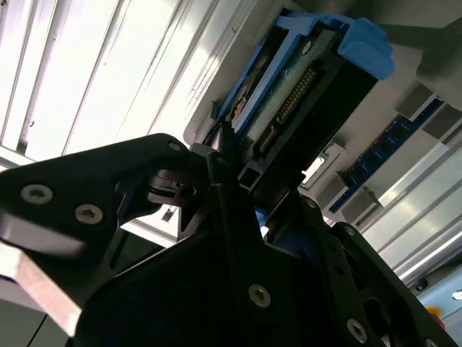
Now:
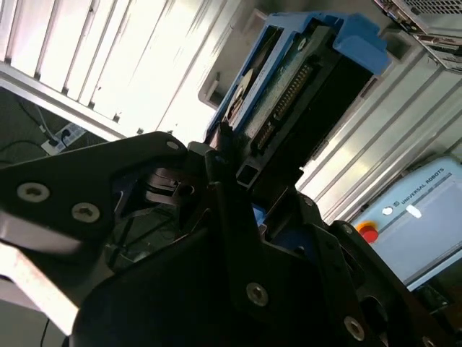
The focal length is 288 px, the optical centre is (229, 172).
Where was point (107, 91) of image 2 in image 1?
[44, 129]
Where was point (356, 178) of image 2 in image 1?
[412, 246]
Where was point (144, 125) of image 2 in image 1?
hidden
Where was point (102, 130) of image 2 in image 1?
hidden
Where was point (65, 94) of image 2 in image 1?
out of view
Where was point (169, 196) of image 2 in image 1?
on the gripper
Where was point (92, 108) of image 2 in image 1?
[24, 153]
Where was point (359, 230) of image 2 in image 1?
hidden
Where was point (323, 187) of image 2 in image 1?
hidden
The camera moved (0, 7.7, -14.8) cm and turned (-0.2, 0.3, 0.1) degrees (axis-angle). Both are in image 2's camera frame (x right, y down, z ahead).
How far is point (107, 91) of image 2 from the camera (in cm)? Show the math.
In image 1: (44, 129)
Lens distortion: small
Corrected for the turn = (44, 129) rotated by (0.2, -0.3, -0.1) degrees = (42, 128)
Parallax in x = 42 - 107 = -65 px
Pixels from centre = 42 - 229 = -187 px
Depth = (focal length * move right - pixels from centre * move ahead) / parallax = (288 * 0 - (-187) * (-14.8)) / (-65) = (0 - 2767.6) / (-65) = -2767.6 / (-65) = 42.6 cm
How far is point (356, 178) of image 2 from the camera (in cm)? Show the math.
In image 1: (412, 246)
Lens distortion: small
Corrected for the turn = (412, 246) rotated by (0.2, -0.3, -0.1) degrees = (410, 244)
Parallax in y = 244 - 178 = 66 px
Pixels from centre = 244 - 172 = 72 px
Depth = (focal length * move down - pixels from centre * move ahead) / parallax = (288 * 7.7 - 72 * (-14.8)) / 66 = (2217.6 - (-1065.6)) / 66 = 3283.2 / 66 = 49.7 cm
